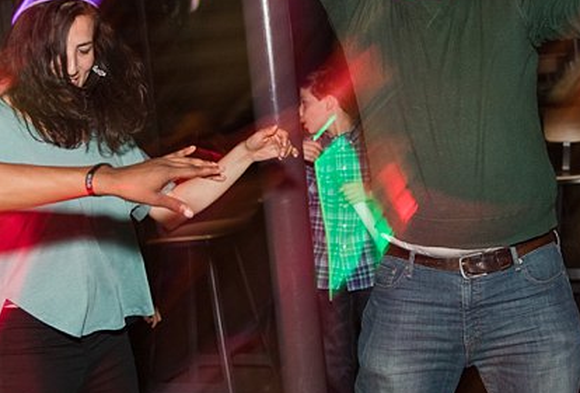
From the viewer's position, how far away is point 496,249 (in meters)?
2.20

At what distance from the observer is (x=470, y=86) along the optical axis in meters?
2.22

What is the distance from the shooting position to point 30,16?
8.47 ft

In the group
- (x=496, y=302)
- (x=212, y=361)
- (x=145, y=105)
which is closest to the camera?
(x=496, y=302)

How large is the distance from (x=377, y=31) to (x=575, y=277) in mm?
3579

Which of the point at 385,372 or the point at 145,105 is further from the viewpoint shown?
the point at 145,105

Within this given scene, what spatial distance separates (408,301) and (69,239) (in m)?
0.80

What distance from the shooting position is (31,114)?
250cm

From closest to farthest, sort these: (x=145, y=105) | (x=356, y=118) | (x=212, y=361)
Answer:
(x=145, y=105), (x=356, y=118), (x=212, y=361)

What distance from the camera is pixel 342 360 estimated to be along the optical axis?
12.1ft

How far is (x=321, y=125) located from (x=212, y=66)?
4.95 meters

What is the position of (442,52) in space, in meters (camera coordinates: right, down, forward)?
(0.32, -0.31, 2.24)

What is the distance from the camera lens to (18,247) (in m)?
2.47

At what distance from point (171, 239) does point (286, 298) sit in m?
1.43

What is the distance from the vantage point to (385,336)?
229 centimetres

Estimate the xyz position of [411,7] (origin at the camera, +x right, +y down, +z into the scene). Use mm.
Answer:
(265, -413, 2297)

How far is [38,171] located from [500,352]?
1018 millimetres

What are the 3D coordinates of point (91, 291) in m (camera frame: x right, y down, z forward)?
(-0.44, 0.21, 2.45)

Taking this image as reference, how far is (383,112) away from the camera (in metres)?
2.28

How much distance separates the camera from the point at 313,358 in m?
3.07

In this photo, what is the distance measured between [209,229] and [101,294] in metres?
2.11

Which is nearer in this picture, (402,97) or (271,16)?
(402,97)

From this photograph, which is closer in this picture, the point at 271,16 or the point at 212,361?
the point at 271,16
